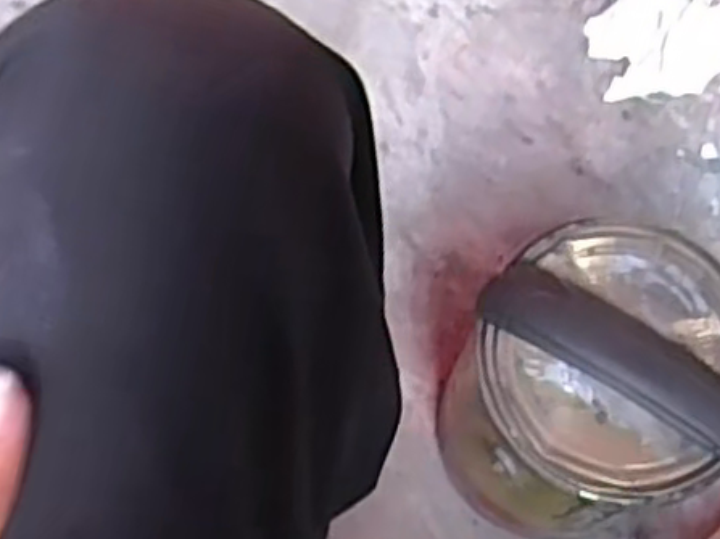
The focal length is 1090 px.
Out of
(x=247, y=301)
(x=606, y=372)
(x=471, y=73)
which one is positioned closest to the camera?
(x=247, y=301)

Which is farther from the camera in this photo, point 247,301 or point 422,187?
point 422,187

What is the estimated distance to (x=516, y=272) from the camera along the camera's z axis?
0.604 metres

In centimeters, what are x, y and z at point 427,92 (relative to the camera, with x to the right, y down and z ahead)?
(5.5, -14.2, 88.7)

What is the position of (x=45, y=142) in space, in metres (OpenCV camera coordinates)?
(-0.083, -0.033, 0.298)

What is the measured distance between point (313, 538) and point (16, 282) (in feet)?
0.451

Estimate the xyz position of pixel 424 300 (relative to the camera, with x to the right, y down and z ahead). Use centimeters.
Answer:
(5.0, 2.4, 83.1)

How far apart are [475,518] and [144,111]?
0.543 metres

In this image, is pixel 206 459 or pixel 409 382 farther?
pixel 409 382

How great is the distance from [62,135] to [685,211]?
0.663 m

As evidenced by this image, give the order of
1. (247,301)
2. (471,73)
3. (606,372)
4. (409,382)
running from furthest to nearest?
(471,73)
(409,382)
(606,372)
(247,301)

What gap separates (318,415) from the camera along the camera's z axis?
344 mm

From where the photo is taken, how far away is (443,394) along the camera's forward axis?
799 mm

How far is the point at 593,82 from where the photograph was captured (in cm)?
89.9

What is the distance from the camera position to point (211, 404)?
0.307 meters

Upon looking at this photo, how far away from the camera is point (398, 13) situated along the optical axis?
908 mm

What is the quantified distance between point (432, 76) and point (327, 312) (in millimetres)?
592

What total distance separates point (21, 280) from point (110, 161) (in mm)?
39

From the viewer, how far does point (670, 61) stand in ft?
2.908

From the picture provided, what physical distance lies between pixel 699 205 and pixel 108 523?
2.221ft

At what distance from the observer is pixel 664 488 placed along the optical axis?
58.3 cm

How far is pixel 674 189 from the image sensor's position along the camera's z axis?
2.855ft
